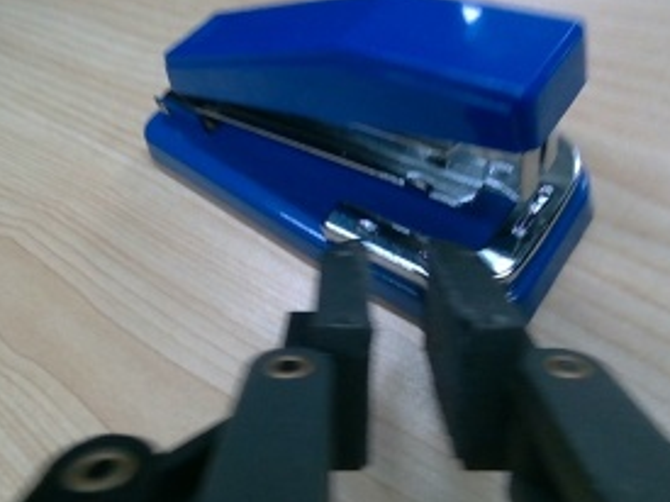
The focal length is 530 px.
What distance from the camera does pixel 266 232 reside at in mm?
152

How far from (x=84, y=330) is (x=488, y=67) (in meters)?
0.121

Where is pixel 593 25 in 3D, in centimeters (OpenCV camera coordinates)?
(8.8, -7.7, 17.7)

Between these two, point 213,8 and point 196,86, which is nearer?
point 196,86

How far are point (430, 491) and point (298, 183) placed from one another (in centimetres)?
8.2

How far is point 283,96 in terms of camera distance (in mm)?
117

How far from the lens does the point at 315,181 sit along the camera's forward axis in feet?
0.463

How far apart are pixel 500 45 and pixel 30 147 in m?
0.180

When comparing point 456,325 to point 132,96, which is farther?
point 132,96

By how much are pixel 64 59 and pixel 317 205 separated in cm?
16.8

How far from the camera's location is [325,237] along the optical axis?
126mm

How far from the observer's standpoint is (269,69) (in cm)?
11.2

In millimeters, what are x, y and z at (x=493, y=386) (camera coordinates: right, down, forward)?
(22, 19, 72)

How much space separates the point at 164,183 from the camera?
17.4 centimetres

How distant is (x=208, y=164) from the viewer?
0.160 metres

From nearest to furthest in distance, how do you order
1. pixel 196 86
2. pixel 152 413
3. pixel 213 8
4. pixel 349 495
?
pixel 349 495 → pixel 152 413 → pixel 196 86 → pixel 213 8

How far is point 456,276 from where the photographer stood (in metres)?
0.084

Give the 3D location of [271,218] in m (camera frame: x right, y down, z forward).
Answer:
(-0.017, -0.009, 0.144)

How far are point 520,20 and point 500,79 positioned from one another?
0.016m

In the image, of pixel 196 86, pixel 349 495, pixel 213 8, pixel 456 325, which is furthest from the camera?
pixel 213 8

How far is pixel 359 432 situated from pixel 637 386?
0.066 m

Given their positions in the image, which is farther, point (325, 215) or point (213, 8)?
point (213, 8)

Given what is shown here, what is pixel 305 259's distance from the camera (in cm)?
14.4
